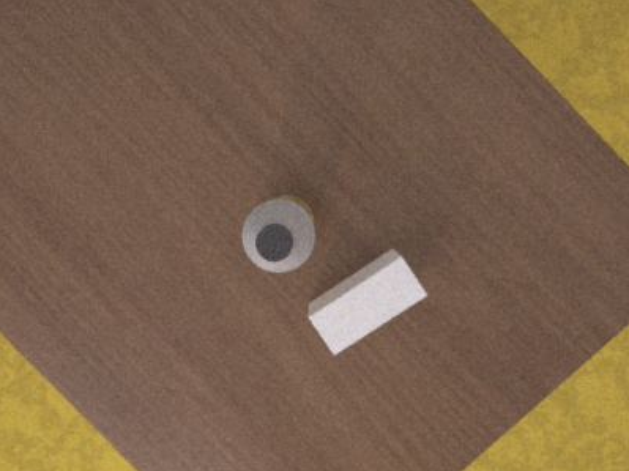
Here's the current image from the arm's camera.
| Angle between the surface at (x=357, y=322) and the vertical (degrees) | 90 |
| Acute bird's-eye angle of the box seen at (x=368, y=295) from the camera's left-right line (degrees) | 34 |
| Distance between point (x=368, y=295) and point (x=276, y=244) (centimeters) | 16.1 |
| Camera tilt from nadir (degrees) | 6 |
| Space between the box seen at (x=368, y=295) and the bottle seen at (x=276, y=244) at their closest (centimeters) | 5.7 |
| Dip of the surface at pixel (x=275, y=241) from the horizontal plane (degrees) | 0 |
